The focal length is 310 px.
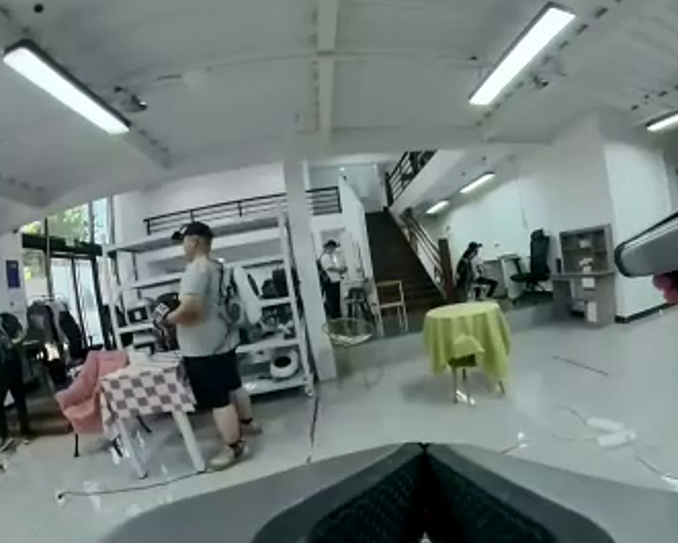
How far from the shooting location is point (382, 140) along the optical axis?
3.624 m

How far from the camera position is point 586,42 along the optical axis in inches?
64.22

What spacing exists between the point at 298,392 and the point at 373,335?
4.085 ft

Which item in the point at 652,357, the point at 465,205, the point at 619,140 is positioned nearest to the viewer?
the point at 652,357

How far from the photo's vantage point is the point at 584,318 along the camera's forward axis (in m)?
3.272

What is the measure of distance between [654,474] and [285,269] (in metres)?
3.127

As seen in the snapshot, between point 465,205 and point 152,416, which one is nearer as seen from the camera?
point 152,416

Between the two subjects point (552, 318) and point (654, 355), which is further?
point (552, 318)

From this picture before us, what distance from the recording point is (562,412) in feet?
5.044

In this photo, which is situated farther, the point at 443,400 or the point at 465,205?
the point at 465,205

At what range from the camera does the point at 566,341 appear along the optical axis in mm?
2734

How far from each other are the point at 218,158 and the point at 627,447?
4.481m

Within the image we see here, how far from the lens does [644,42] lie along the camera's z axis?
1.511m

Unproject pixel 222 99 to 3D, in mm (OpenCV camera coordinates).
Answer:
(-1117, -1544, 2696)

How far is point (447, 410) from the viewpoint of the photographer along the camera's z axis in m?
2.087

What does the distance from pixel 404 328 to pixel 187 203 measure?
6879mm

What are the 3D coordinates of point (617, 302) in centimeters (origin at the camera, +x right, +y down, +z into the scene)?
(340.2, 34.9, 279.7)

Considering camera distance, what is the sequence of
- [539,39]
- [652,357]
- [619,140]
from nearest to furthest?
1. [539,39]
2. [652,357]
3. [619,140]

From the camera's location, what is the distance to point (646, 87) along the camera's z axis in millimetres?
2140

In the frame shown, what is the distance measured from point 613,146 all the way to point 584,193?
29.25 inches

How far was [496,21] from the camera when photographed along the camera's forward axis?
1.749 metres

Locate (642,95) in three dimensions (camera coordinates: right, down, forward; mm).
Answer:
(3457, -2301, 2304)

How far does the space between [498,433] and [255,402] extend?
2.441m
